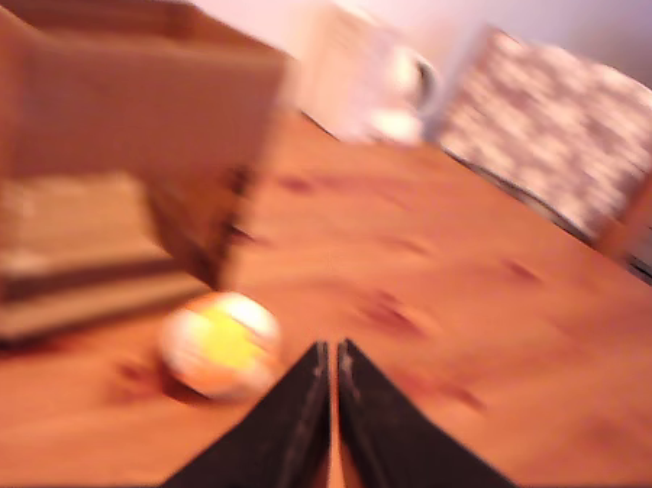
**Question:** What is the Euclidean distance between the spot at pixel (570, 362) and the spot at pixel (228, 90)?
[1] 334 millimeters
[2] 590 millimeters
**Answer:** [1]

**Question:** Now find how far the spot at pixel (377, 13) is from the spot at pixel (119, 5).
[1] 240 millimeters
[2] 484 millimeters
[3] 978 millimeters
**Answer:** [2]

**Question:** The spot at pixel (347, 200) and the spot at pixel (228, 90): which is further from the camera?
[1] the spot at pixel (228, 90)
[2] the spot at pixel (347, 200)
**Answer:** [2]

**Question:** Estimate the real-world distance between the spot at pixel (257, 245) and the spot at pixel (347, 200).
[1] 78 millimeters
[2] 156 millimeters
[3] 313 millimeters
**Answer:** [2]

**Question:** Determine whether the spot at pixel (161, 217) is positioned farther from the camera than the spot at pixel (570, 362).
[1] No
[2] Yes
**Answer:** [1]

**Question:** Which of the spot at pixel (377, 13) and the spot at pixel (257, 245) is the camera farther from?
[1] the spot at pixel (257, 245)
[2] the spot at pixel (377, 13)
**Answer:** [2]

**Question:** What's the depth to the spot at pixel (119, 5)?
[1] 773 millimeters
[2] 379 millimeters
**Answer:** [2]

